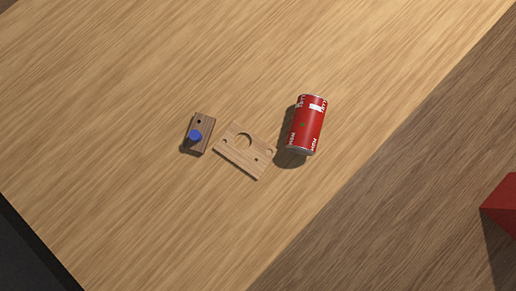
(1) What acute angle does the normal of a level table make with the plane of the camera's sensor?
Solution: 81°
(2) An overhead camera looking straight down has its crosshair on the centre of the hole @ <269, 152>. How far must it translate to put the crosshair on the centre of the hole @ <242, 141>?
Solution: 0.06 m
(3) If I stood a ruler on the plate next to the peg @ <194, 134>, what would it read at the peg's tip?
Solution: 0.03 m
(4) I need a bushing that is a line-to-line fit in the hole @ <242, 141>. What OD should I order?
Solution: 0.04 m
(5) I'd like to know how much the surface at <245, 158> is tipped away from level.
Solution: 0°
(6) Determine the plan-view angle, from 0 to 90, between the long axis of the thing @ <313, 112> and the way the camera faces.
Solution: 16°
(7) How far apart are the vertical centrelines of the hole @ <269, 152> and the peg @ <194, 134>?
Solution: 0.16 m
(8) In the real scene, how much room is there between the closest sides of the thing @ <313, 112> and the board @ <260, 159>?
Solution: 0.02 m
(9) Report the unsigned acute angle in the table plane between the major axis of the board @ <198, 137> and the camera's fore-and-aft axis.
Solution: 18°
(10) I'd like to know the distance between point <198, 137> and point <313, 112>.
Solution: 0.24 m
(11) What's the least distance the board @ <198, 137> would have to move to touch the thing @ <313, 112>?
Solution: 0.16 m
